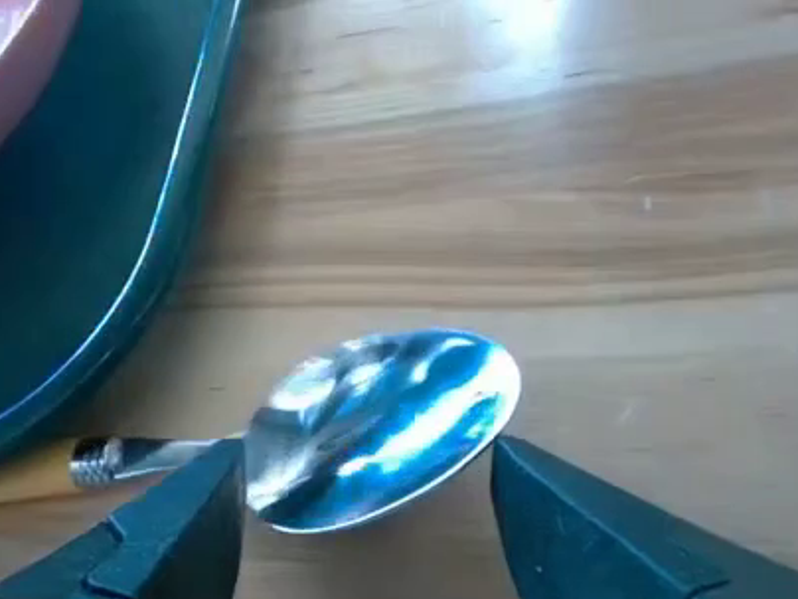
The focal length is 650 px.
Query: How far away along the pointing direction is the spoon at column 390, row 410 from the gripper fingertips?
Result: Around 9 mm.
